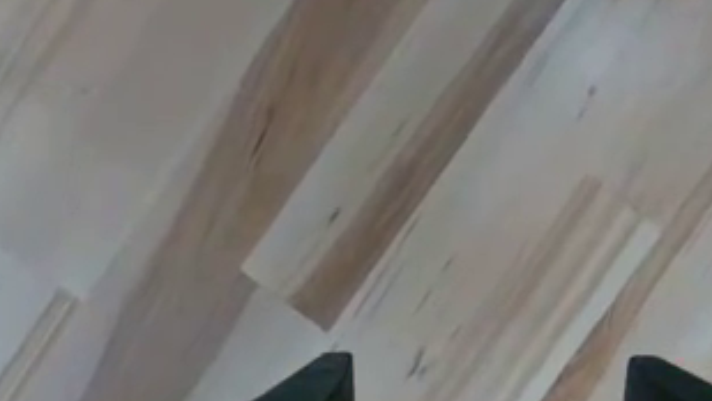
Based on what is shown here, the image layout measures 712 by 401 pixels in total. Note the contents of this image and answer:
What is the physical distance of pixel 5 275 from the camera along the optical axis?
31.5 centimetres

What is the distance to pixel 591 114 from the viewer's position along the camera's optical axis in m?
0.298

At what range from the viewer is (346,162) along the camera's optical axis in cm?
30.5

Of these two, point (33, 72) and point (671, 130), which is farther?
point (33, 72)

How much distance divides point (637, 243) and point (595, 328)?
39 mm

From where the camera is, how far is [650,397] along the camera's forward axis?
0.089 m

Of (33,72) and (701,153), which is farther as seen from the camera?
(33,72)

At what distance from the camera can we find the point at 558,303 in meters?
0.298

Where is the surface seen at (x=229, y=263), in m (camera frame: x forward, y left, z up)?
(0.308, 0.050, -0.026)

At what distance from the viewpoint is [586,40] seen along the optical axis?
298mm

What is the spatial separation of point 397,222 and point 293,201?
0.043 m

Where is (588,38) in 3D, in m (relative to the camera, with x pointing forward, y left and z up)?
(0.298, -0.094, 0.065)

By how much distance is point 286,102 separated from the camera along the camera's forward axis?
308mm

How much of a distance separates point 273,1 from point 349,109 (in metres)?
0.052

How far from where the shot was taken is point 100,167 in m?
0.313

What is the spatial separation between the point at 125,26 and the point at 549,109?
0.565 feet

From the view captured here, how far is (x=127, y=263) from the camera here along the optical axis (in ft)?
1.022

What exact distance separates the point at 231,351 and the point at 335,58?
0.126 metres

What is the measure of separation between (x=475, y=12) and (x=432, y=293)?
114 millimetres

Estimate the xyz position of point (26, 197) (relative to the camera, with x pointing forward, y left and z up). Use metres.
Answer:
(0.315, 0.131, 0.001)
